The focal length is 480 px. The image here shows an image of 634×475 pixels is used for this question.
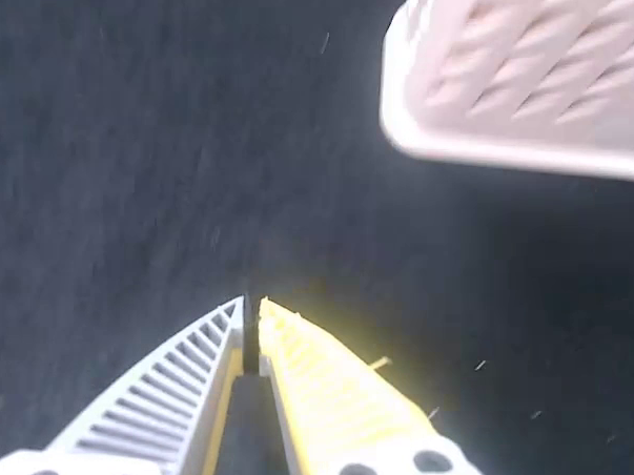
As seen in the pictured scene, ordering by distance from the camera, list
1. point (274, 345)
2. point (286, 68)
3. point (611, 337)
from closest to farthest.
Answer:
point (274, 345), point (611, 337), point (286, 68)

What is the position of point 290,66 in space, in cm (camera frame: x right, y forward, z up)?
(-1.1, 20.3, 7.2)

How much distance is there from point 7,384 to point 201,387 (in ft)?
0.329

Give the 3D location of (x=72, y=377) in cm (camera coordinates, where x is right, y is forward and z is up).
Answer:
(-8.1, 15.5, -4.6)

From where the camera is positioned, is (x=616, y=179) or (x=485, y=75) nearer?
(x=485, y=75)

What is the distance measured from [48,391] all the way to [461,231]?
6.07 inches

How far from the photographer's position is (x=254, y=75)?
0.657 ft

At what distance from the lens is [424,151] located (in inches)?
7.43

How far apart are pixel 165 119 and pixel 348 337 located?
0.112 meters

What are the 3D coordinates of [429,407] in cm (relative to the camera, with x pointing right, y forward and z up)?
(3.7, 16.1, -5.6)

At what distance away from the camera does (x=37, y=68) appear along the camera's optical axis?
194 mm

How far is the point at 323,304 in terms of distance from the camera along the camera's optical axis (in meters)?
0.170

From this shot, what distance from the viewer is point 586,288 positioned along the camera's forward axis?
7.10 inches

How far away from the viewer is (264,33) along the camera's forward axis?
20.8 centimetres

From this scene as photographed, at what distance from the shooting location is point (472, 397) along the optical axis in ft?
0.536

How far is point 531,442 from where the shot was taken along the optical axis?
16.0cm

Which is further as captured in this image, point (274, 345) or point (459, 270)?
point (459, 270)

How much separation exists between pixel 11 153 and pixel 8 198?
0.019 m

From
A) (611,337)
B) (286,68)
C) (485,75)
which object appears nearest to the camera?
(485,75)

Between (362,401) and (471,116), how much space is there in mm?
117

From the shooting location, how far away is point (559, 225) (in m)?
0.188

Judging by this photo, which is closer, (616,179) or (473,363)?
(473,363)

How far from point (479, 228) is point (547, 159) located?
0.038 m
